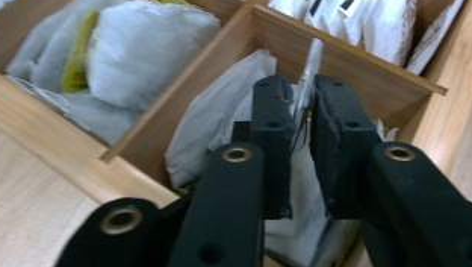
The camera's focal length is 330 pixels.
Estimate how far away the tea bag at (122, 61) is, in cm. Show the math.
Real span ≈ 4.5 cm
Edge pixels: (93, 92), (177, 5)
Apparent span = sqrt((177 - 93)^2 + (92 - 5)^2) = 121 px
Distance = focal length * real span / apparent span = 330 * 4.5 / 121 = 12.3 cm
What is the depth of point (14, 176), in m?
0.158
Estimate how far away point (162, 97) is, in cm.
10.0
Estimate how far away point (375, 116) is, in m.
0.119
